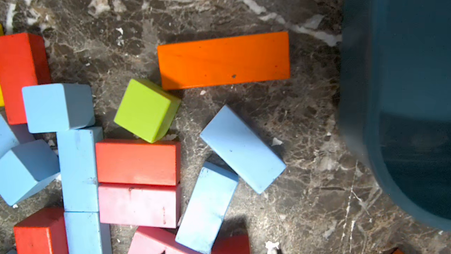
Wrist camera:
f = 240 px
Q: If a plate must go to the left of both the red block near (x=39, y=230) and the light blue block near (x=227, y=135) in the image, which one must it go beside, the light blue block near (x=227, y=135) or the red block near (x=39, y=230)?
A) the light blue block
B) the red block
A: B
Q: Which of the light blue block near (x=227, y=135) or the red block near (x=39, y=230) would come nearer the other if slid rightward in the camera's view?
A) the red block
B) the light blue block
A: A
